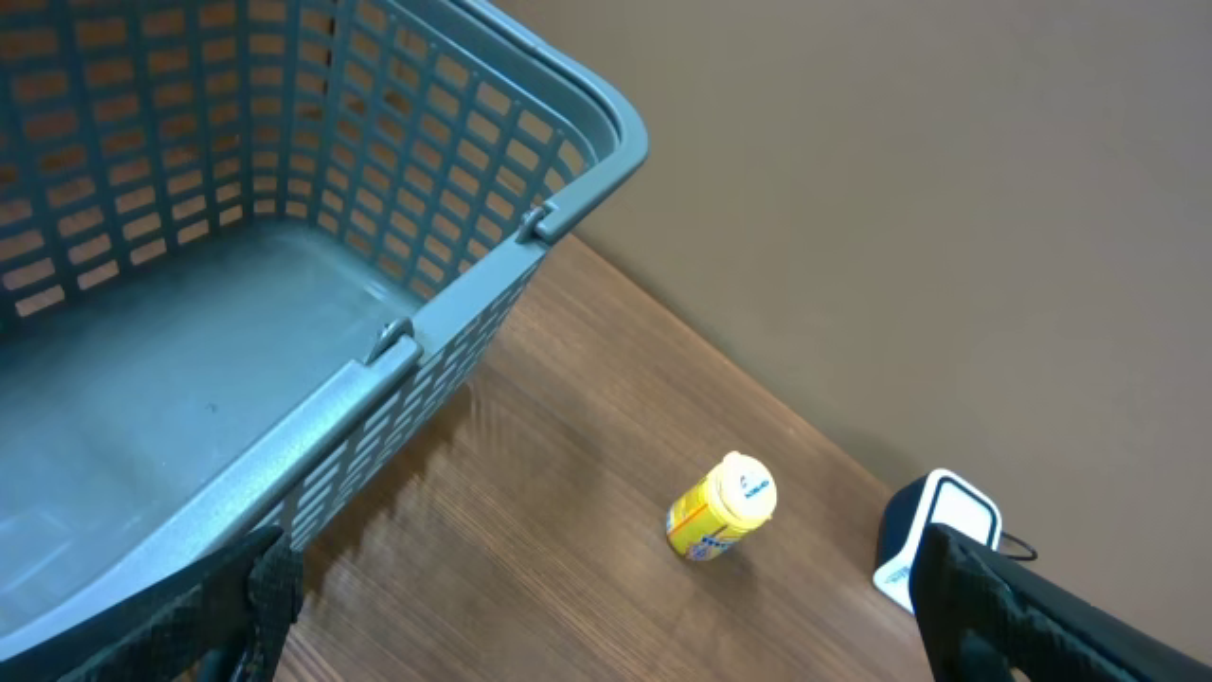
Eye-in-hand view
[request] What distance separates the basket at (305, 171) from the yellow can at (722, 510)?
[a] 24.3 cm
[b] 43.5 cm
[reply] [b]
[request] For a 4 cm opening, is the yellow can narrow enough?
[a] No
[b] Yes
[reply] [a]
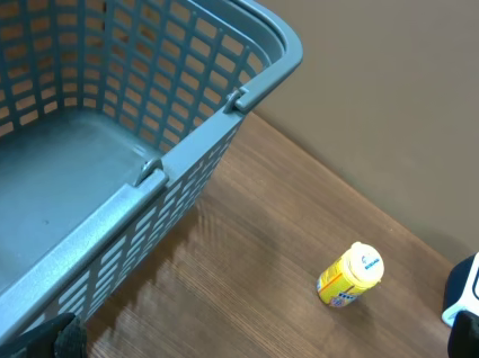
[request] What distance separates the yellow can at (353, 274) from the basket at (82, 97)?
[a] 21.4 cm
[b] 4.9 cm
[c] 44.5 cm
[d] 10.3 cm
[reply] [c]
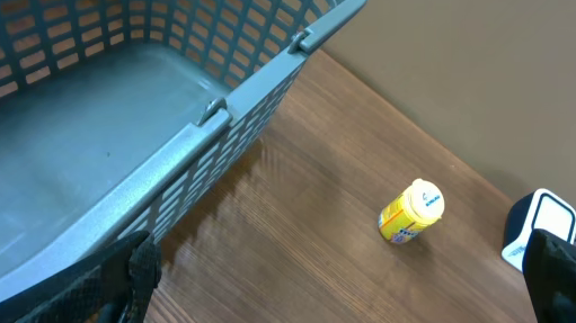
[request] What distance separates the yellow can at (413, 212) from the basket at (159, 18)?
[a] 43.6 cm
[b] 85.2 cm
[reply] [a]
